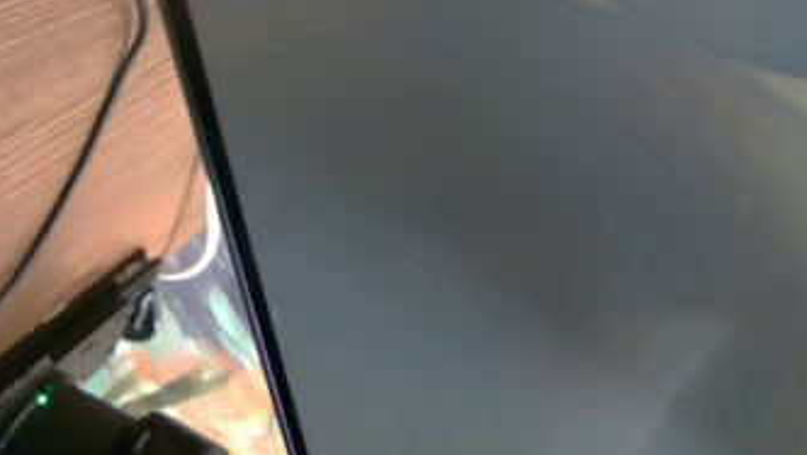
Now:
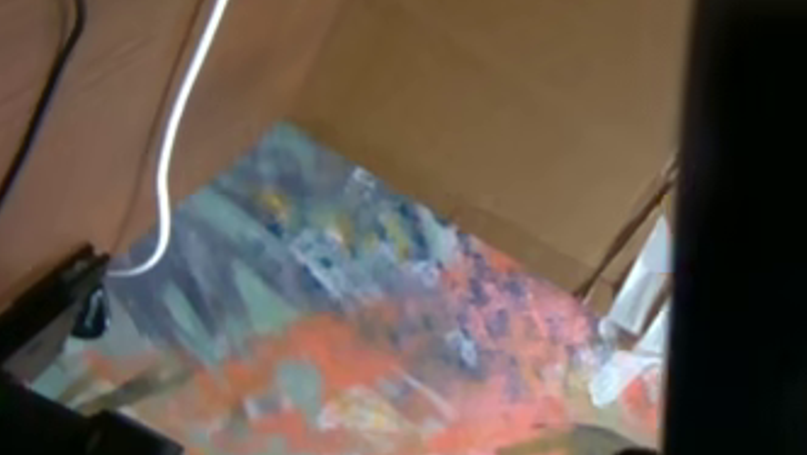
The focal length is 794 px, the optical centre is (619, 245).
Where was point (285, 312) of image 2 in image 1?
hidden
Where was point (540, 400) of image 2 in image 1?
hidden
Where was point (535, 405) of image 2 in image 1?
hidden
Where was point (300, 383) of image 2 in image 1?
hidden
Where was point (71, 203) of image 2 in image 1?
[126, 207]
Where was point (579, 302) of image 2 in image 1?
hidden
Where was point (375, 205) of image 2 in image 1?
hidden
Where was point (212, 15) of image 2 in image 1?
hidden
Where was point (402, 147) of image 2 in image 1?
hidden
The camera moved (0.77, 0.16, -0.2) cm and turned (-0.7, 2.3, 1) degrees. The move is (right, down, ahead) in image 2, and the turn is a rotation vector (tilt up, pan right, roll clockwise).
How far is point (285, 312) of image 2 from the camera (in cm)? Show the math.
Same point in image 1: hidden, so can't triangulate
Estimated depth ≈ 116.8 cm
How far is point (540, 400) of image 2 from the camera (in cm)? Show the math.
Same point in image 1: hidden, so can't triangulate
Estimated depth ≈ 122.9 cm
